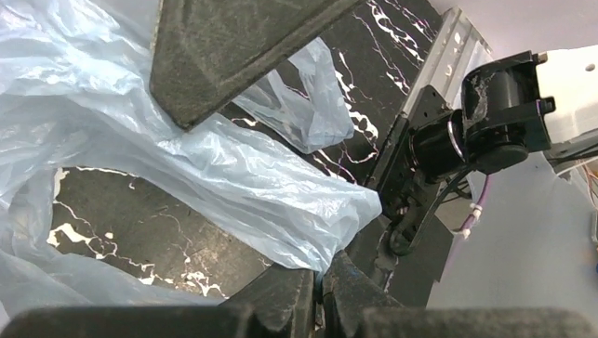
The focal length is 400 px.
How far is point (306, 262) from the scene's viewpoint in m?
0.11

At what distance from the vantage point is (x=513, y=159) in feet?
1.13

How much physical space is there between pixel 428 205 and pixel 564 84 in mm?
171

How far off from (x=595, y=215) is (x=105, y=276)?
791mm

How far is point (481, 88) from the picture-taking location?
1.149 feet

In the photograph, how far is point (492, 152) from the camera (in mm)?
343

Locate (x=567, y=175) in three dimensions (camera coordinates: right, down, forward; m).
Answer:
(0.468, 0.011, 0.667)

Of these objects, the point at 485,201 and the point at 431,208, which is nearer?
the point at 431,208

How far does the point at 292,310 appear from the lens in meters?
0.07

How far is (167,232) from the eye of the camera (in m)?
0.28

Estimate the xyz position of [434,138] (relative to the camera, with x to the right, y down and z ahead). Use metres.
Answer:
(0.137, -0.030, 0.400)

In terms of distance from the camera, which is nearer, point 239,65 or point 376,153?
point 239,65

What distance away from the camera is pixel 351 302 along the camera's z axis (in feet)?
0.26

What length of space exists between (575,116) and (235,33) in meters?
0.32

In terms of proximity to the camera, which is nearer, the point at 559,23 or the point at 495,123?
the point at 495,123

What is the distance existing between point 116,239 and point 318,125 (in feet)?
0.61

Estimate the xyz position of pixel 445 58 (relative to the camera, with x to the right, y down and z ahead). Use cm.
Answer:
(20.4, -15.4, 55.3)

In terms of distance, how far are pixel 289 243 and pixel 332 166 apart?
26.2 centimetres

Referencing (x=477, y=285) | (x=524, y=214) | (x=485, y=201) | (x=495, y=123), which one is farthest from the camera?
(x=524, y=214)

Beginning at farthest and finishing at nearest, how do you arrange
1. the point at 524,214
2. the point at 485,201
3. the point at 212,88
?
1. the point at 524,214
2. the point at 485,201
3. the point at 212,88

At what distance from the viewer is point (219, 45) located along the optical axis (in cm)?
9.0

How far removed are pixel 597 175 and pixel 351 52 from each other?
2.030 ft

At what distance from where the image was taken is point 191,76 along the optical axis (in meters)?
0.09
